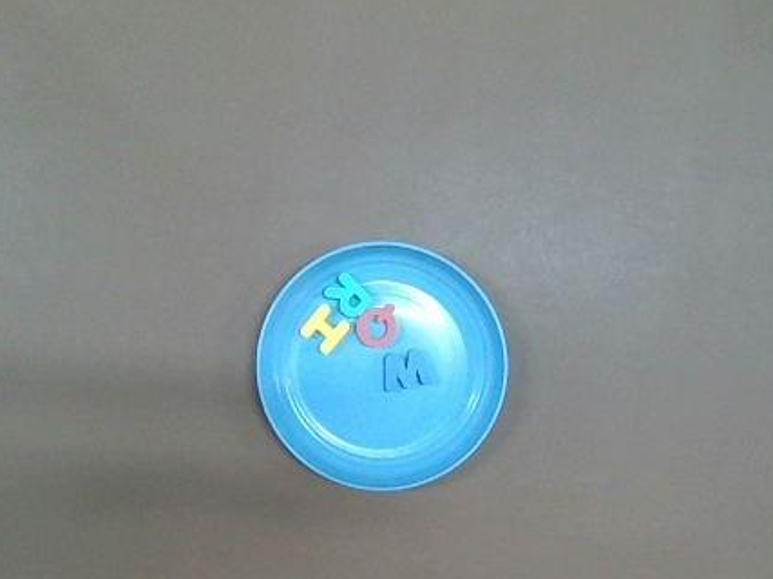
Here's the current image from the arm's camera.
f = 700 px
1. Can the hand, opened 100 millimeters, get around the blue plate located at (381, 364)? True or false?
false
